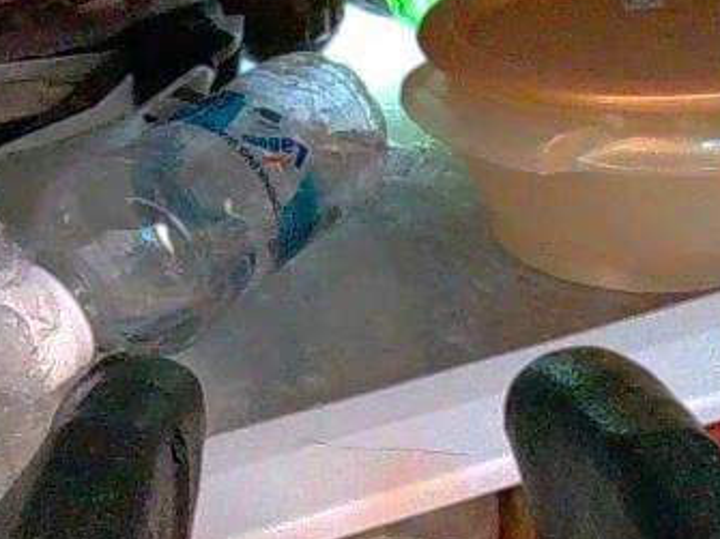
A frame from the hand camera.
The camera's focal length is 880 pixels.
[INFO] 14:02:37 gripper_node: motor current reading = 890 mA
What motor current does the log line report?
890 mA
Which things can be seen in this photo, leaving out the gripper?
A clear plastic bottle and an orange lidded bowl sit on a shelf with a white front edge, with some dark items behind.
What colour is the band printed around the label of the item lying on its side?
Blue-teal
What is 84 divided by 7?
12
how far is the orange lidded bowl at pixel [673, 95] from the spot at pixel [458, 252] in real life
Around 9.2 cm
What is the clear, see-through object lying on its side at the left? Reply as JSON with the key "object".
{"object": "plastic bottle"}
